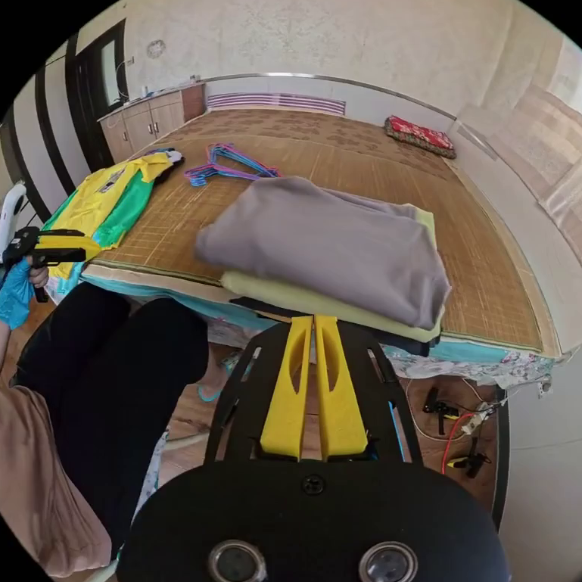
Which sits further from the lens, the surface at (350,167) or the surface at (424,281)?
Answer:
surface at (350,167)
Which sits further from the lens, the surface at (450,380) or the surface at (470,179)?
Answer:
surface at (470,179)
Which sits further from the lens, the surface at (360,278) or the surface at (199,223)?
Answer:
surface at (199,223)
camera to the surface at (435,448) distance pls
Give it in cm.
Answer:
79.9
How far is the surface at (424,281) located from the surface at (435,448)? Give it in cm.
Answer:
120.0
